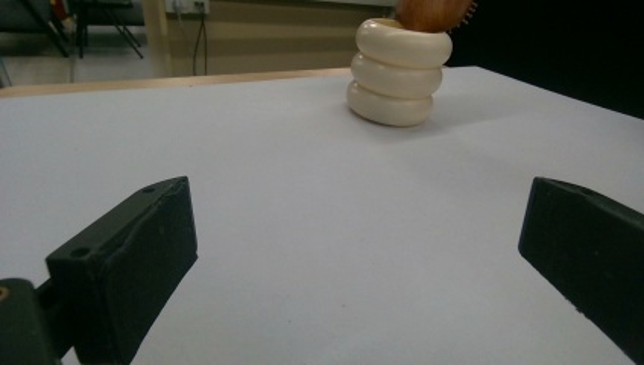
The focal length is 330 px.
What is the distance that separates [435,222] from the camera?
0.782 ft

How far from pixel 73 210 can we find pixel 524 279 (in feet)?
0.933

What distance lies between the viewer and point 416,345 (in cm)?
15.8

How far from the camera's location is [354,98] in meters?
0.375

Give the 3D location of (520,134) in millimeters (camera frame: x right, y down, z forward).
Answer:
(245, -60, 405)

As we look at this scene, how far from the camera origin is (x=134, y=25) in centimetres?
285.4

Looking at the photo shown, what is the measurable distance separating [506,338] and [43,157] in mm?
332

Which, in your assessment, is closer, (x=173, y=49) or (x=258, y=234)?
(x=258, y=234)

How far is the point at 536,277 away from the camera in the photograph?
203mm

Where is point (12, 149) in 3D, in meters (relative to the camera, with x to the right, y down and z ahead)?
(-0.238, -0.025, 0.252)

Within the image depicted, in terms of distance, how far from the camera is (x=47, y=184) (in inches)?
8.80

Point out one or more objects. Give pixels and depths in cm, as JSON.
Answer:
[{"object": "cup", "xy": [400, 72], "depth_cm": 33.8}]

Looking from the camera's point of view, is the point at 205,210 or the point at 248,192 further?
the point at 248,192

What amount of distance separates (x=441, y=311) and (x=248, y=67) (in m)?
1.601

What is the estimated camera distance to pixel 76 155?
25.6 cm

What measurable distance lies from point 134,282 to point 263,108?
333 mm

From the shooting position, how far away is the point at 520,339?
166 mm

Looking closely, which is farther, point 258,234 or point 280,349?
point 258,234
